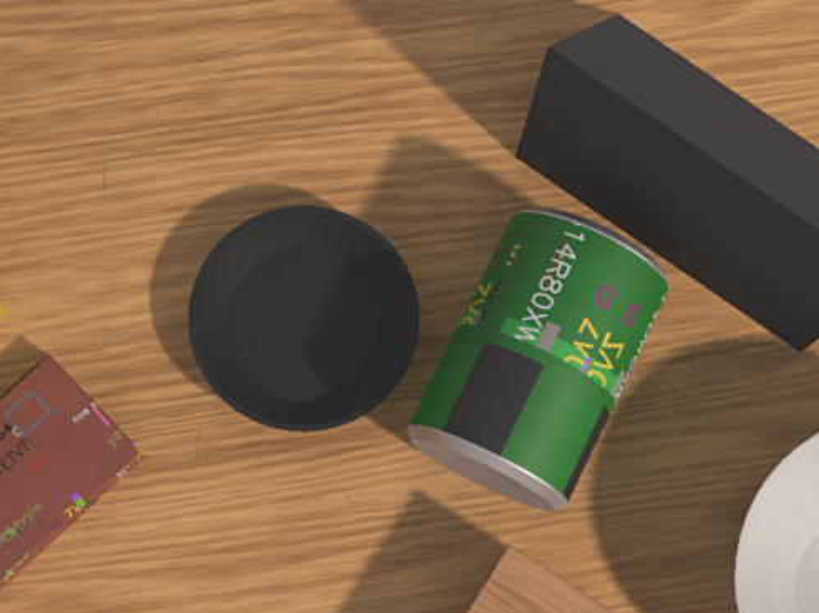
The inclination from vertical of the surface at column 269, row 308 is 90 degrees.
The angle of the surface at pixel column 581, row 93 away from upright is 0 degrees.
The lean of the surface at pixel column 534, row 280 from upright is 64 degrees.
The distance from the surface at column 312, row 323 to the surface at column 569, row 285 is 12.6cm.
